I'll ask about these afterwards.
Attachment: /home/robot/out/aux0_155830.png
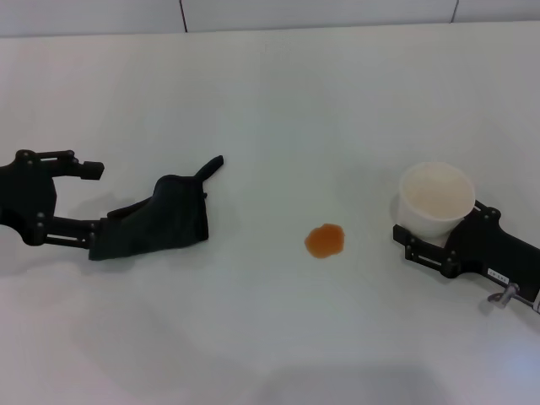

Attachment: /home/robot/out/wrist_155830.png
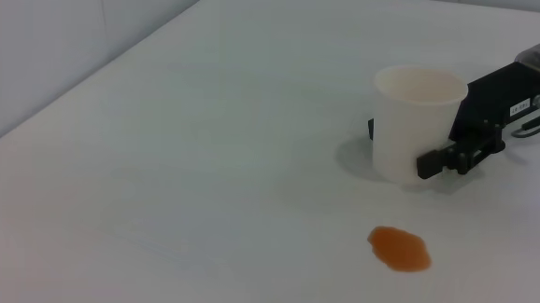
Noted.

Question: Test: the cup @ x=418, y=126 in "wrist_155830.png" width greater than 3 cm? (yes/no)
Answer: Yes

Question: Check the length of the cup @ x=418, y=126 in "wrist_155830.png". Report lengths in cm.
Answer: Approx. 9.4 cm

